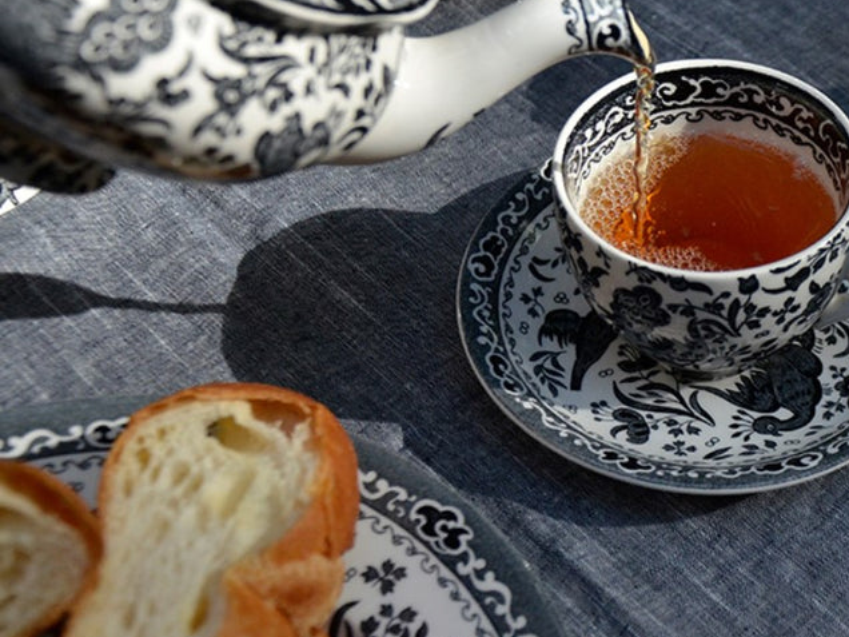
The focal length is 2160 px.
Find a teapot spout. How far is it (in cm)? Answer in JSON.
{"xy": [497, 63], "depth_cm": 55.4}
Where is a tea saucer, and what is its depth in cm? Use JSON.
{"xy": [678, 406], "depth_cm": 61.4}
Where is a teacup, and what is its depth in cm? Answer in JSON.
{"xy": [749, 291], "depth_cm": 58.1}
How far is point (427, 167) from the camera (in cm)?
70.0
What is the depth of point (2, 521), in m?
0.553
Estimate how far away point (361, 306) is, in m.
0.656
